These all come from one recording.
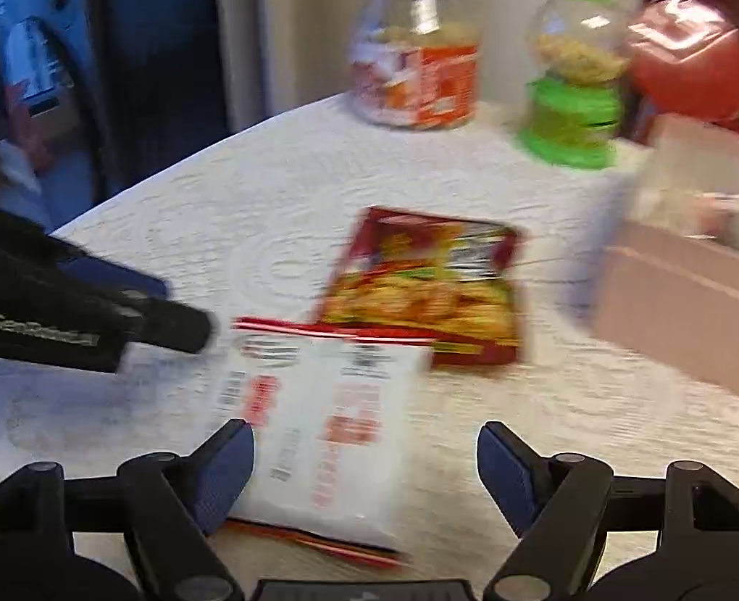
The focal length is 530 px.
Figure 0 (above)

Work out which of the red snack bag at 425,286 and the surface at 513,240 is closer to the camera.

The red snack bag at 425,286.

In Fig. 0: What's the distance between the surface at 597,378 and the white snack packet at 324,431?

~12.8 centimetres.

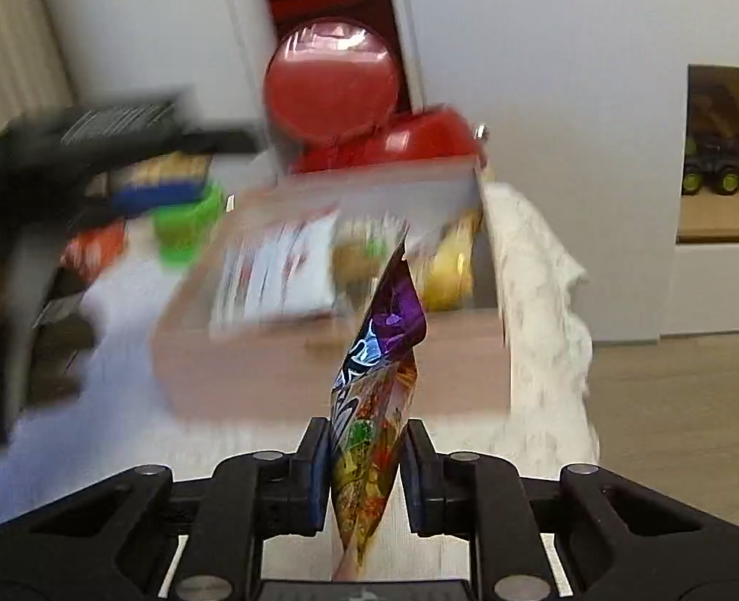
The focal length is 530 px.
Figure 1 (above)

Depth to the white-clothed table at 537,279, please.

~37.6 centimetres.

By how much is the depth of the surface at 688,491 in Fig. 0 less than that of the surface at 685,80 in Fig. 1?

66.8 centimetres.

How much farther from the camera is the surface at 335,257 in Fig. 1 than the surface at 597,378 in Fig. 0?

13.4 centimetres.

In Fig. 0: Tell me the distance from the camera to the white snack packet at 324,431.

~19.9 centimetres.

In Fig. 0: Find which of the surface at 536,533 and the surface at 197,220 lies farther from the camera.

The surface at 197,220.

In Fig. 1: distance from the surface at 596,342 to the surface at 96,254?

~94.5 centimetres.

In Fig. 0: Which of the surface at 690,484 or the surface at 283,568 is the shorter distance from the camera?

The surface at 690,484.

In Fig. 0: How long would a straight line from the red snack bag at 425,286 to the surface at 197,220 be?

~16.5 centimetres.

